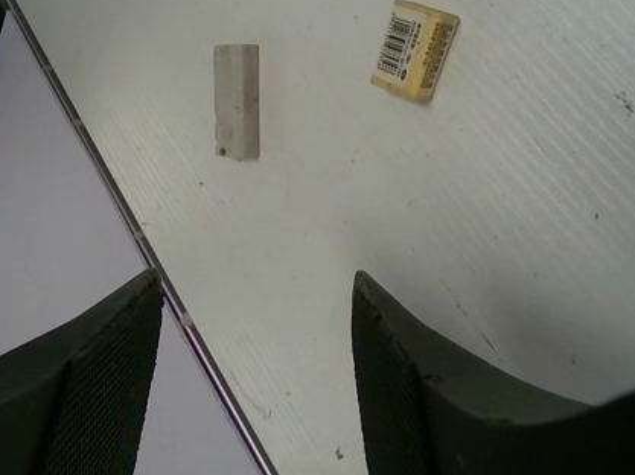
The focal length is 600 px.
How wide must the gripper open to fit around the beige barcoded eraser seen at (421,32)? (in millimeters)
Roughly 24 mm.
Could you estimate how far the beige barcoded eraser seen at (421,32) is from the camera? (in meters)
Roughly 0.214 m.
